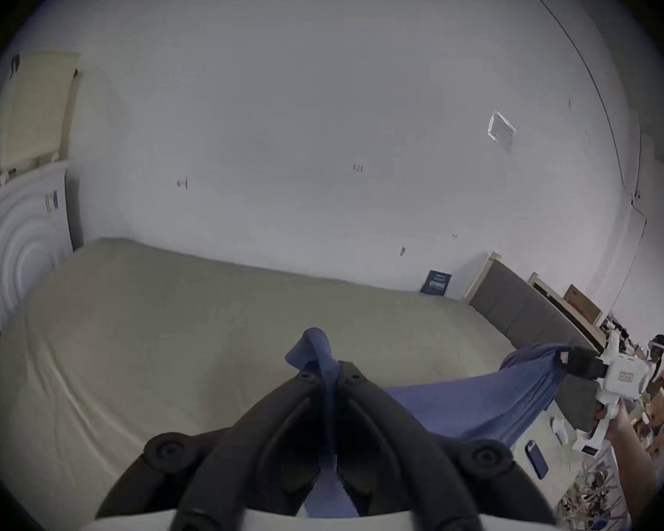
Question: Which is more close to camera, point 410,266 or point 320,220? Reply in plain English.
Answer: Of point 410,266 and point 320,220, the one in front from the camera's view is point 320,220.

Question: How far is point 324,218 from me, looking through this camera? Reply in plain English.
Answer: The distance from the camera to point 324,218 is 87.0 centimetres.

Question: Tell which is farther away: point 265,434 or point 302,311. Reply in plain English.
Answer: When point 265,434 and point 302,311 are compared by camera distance, the farther is point 302,311.

